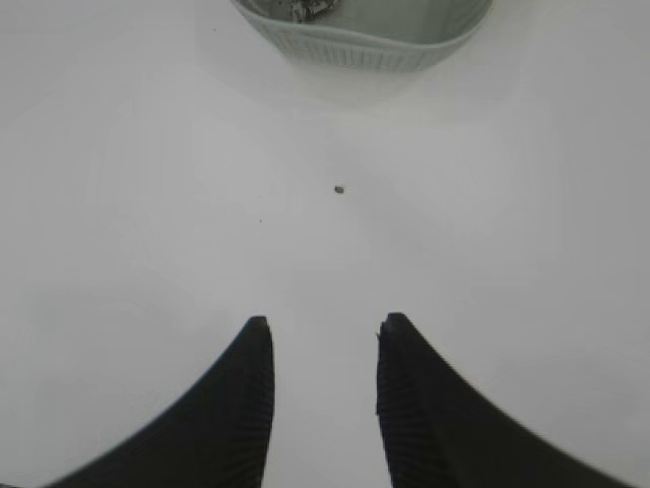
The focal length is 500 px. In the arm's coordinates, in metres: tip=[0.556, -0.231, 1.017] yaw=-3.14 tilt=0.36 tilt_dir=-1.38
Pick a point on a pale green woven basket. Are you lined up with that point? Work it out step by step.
Pale green woven basket: at (430, 20)
Spot straight below the gripper: (339, 236)
Offset right in the image: about 0.061 m
Offset up in the image: about 0.146 m
Image right, in the arm's axes = (cos(yaw), sin(yaw)) = (cos(-3.14), sin(-3.14)) = (-1.000, -0.002)
Image up, in the arm's axes = (-sin(yaw), cos(yaw)) = (0.002, -1.000)
Move = offset right * image right + offset up * image up = 0.061 * (-1.000, -0.002) + 0.146 * (0.002, -1.000) = (-0.061, -0.146) m
Target = tip + move = (0.556, -0.231) + (-0.061, -0.146) = (0.495, -0.377) m
Distance to move = sqrt((-0.061)^2 + (-0.146)^2) = 0.158 m
Lined up (within 0.02 m)? 0.158 >= 0.02, so no
